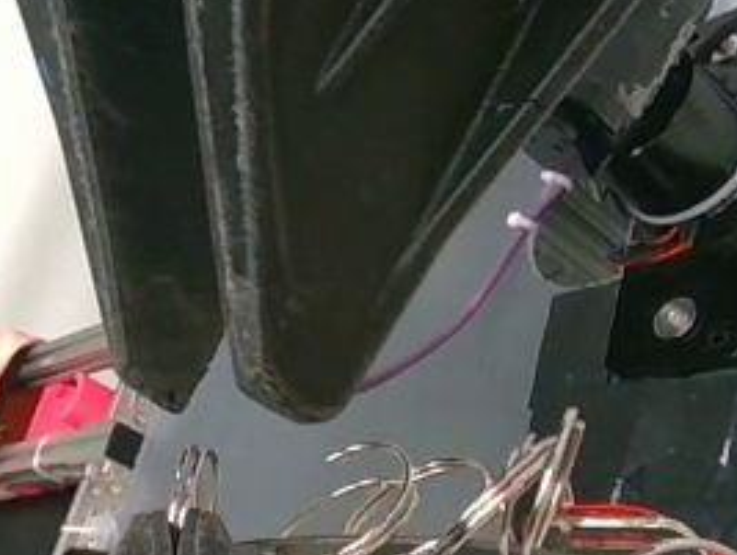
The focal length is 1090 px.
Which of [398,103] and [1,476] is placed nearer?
[398,103]

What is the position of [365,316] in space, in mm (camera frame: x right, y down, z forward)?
(-1, 5, 129)

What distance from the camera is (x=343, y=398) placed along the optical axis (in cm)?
12.9

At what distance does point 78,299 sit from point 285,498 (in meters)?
1.932

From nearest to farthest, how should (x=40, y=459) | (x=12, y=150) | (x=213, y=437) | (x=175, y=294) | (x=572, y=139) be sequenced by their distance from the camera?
(x=175, y=294), (x=572, y=139), (x=213, y=437), (x=40, y=459), (x=12, y=150)

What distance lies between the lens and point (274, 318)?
0.121 m

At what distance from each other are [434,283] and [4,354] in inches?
21.21

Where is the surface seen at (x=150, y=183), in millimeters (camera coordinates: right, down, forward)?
(-31, -13, 153)

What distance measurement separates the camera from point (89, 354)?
936 mm

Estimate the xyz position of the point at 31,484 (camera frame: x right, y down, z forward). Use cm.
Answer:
(-30.1, 18.5, 93.1)

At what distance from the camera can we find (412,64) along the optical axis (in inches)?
5.17

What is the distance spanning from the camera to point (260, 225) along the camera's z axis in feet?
0.391

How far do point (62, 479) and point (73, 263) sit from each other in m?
1.669

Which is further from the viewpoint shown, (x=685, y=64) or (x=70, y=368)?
(x=70, y=368)

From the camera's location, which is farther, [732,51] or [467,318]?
[467,318]

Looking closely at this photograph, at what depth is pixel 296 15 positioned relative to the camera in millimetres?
120

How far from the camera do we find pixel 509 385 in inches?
22.07

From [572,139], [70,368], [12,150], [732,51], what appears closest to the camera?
[572,139]

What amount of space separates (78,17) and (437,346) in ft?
1.581

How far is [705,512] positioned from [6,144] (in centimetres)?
224.2

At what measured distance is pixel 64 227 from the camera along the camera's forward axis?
2.484m

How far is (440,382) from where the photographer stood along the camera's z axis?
1.974ft
